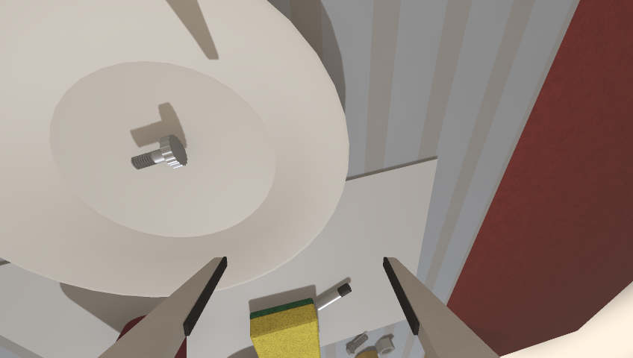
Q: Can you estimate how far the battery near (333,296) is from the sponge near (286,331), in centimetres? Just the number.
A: 6.1
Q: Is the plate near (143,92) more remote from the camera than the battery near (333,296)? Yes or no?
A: no
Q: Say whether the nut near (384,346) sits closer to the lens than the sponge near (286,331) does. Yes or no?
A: no
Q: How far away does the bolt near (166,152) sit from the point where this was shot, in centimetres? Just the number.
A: 13.8
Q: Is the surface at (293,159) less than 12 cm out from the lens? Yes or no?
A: no
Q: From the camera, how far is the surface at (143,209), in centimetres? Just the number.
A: 17.4
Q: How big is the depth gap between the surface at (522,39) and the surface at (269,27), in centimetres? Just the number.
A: 5.8
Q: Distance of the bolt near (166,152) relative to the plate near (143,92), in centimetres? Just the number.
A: 3.4
